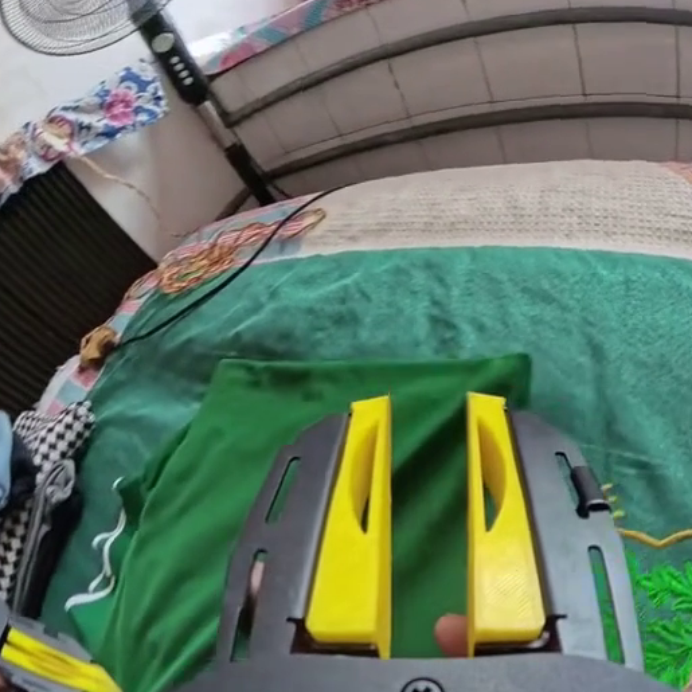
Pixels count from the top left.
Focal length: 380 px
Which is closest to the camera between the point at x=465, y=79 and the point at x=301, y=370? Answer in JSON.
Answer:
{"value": "point at x=301, y=370"}
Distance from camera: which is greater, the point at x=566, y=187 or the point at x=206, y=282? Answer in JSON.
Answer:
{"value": "point at x=206, y=282"}
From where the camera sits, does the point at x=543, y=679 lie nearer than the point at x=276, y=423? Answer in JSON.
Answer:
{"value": true}
